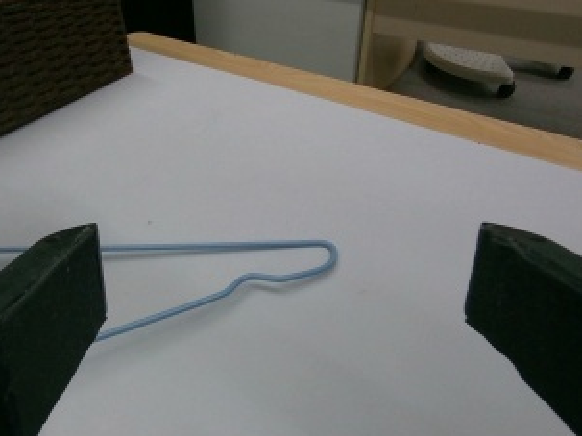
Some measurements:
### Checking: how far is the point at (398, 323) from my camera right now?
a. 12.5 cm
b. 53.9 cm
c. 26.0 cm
c.

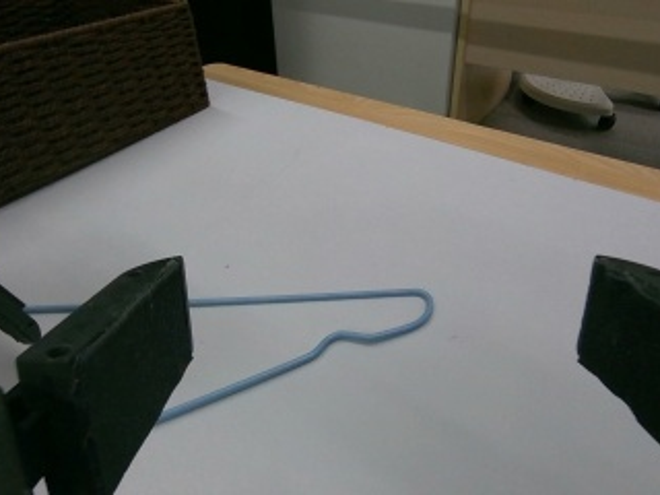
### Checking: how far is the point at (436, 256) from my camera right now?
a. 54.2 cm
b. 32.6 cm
b.

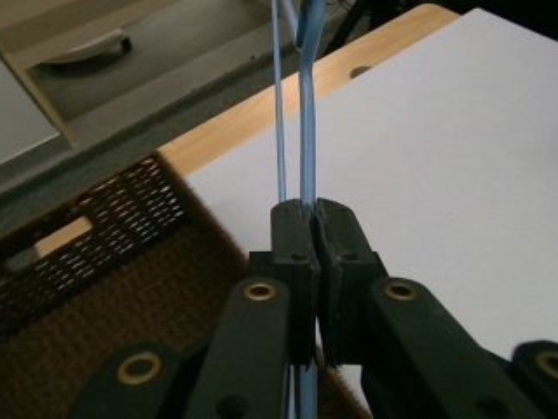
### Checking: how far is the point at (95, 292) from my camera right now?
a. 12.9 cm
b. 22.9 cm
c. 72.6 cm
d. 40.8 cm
d.

